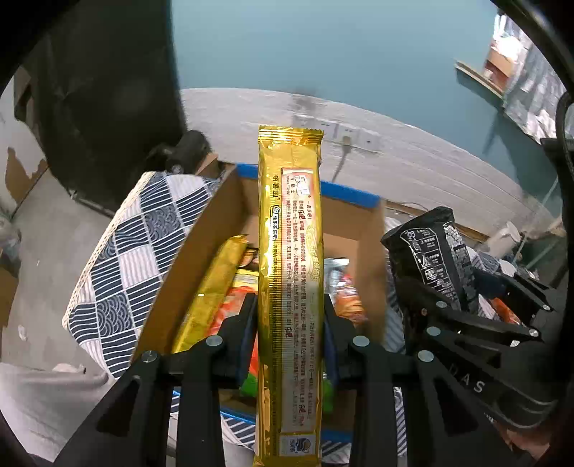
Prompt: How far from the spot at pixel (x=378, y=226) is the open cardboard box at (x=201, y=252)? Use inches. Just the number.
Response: 9.4

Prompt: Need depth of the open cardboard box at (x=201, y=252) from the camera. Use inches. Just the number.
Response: 10.7

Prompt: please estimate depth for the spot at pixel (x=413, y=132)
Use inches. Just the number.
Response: 24.9

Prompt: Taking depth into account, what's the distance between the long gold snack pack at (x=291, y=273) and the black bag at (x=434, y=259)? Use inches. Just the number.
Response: 4.2

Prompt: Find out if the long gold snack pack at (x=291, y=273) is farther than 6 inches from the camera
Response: no

